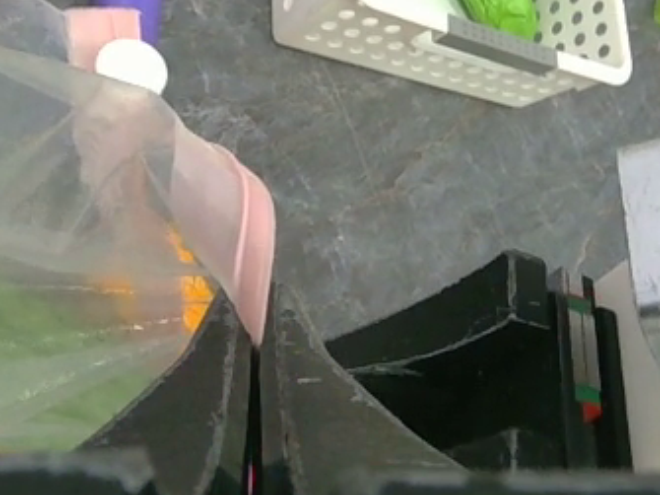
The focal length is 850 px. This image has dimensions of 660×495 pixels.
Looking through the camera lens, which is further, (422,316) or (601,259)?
(601,259)

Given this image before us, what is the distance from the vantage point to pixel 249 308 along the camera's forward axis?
0.129 metres

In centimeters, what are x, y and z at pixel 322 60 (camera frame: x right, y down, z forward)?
(-0.5, -10.8, 48.6)

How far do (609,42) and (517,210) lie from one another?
116 millimetres

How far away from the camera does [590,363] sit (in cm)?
19.9

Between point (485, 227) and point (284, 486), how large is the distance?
47.2cm

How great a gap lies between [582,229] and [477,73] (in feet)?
0.475

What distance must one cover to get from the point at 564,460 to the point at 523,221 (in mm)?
381

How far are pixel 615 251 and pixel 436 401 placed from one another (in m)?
0.415

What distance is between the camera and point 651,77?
2.198 ft

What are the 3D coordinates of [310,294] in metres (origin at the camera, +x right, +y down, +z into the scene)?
(-0.011, 0.024, 0.449)

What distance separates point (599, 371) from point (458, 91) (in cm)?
36.1

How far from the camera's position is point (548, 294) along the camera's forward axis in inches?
8.13

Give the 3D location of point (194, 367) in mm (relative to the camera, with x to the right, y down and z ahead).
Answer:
(-17, 15, 105)

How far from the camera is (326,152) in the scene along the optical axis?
0.474 metres

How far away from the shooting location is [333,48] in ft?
1.545

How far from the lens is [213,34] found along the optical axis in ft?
1.467

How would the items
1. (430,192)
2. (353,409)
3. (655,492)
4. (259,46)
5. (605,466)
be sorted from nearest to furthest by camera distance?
(655,492) < (353,409) < (605,466) < (259,46) < (430,192)

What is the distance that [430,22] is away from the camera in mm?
422

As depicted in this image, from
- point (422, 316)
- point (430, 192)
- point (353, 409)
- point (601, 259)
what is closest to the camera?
point (353, 409)

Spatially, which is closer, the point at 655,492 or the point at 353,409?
the point at 655,492

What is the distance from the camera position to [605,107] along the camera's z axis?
62.9 centimetres

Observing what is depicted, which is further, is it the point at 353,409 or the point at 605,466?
the point at 605,466
